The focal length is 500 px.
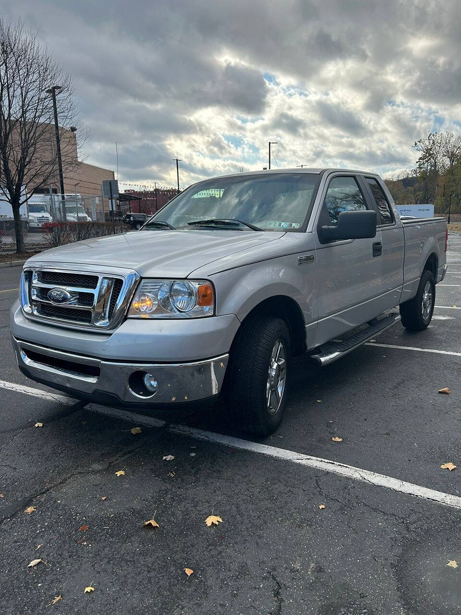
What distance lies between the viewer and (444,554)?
7.84 feet

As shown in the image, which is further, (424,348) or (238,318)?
(424,348)

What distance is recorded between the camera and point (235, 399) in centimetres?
328

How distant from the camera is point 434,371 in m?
5.14

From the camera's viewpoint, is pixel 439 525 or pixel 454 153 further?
pixel 454 153

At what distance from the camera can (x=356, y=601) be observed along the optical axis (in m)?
2.11

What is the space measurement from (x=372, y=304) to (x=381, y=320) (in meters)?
0.57

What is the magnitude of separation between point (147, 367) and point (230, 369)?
0.63 m

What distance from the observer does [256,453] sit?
3387mm

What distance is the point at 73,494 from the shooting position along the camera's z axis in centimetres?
291

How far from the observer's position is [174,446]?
11.4 feet

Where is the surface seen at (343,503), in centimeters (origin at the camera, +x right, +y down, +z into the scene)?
(63, 110, 280)

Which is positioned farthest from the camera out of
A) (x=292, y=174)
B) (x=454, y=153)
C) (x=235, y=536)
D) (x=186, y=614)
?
(x=454, y=153)

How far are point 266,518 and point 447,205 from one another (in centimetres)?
6139

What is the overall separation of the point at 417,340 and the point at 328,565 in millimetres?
4566

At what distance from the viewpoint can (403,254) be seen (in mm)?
5668

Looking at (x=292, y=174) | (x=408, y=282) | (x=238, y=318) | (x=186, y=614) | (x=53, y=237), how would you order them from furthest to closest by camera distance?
(x=53, y=237) → (x=408, y=282) → (x=292, y=174) → (x=238, y=318) → (x=186, y=614)

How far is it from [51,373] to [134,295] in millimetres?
834

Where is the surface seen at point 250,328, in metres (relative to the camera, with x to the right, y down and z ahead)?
(0.14, 0.14, 3.35)

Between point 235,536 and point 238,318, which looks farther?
point 238,318

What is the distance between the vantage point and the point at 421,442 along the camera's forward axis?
11.6 feet

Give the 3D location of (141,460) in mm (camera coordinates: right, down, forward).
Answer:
(-581, 1004, 3281)

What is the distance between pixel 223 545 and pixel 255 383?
3.42 feet
